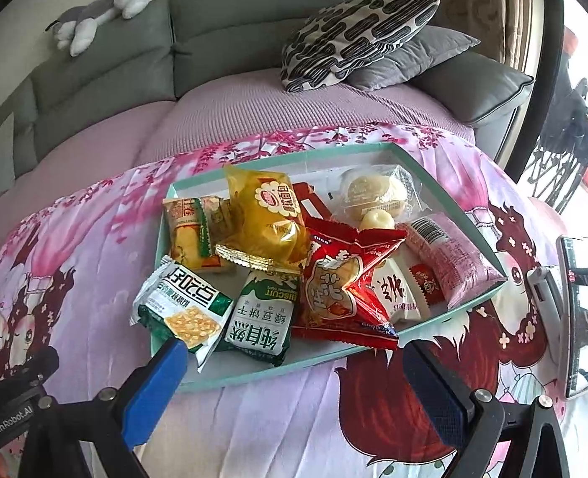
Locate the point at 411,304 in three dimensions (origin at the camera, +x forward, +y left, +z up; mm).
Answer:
(174, -88, -47)

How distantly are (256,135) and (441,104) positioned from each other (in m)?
0.48

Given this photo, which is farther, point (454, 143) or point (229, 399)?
point (454, 143)

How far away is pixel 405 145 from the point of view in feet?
1.17

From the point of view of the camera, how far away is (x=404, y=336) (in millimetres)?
171

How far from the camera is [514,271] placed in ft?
0.65

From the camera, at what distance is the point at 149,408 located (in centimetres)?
6.3

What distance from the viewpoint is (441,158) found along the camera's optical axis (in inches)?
13.16

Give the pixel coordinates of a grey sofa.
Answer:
(246, 24)

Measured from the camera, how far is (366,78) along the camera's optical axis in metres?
0.49

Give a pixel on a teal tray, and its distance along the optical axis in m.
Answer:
(444, 205), 0.243 m

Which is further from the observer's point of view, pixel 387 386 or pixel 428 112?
pixel 428 112

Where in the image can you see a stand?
(547,307)

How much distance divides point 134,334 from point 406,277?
0.24 metres

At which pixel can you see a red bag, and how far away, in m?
[337, 288], 0.134 m

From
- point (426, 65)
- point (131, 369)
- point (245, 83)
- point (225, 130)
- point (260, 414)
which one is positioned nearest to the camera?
point (260, 414)

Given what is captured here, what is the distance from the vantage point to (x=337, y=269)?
5.47 inches

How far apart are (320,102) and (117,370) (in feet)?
1.76

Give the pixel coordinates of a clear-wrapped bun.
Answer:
(371,191)

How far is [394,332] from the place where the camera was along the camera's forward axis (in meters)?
0.14

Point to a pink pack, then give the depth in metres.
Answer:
(450, 258), 0.172 metres

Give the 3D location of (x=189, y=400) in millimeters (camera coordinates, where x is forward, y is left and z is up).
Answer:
(152, 78, -117)

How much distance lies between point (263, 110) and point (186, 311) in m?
0.43
